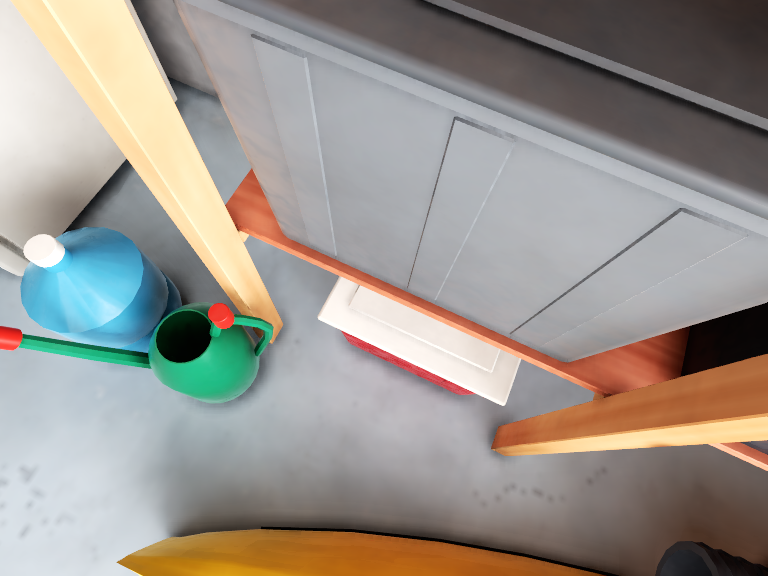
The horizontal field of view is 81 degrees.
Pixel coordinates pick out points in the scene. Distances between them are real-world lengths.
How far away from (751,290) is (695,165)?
16.1 centimetres

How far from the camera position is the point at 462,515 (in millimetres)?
1124

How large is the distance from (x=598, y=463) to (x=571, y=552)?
0.757 feet

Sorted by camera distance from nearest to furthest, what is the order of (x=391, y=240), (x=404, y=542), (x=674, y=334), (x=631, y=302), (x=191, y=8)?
1. (x=191, y=8)
2. (x=631, y=302)
3. (x=391, y=240)
4. (x=674, y=334)
5. (x=404, y=542)

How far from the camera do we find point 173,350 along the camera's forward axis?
113.5 cm

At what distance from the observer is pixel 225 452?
114.2 cm

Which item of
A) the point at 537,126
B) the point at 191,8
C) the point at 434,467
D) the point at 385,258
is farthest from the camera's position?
the point at 434,467

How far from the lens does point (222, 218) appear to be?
0.701 m

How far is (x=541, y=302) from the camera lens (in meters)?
0.550

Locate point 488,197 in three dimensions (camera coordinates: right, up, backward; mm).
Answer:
(95, 82, -407)

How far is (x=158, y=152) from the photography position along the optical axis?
50.6cm

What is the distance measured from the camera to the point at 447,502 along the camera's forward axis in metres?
1.132

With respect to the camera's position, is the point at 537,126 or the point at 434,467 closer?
the point at 537,126

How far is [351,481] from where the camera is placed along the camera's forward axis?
1136mm

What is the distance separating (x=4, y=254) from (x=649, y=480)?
69.98 inches

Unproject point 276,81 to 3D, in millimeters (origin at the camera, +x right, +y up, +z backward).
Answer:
(-93, 179, -389)

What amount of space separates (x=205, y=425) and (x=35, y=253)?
0.558m

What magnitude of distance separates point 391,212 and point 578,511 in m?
1.033

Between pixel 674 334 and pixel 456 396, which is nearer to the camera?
pixel 674 334

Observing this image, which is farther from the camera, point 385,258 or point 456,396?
point 456,396

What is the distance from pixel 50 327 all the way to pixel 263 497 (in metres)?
0.619

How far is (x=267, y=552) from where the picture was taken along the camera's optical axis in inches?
35.02

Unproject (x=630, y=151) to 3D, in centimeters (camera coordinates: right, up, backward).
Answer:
(15.2, 8.4, -27.7)
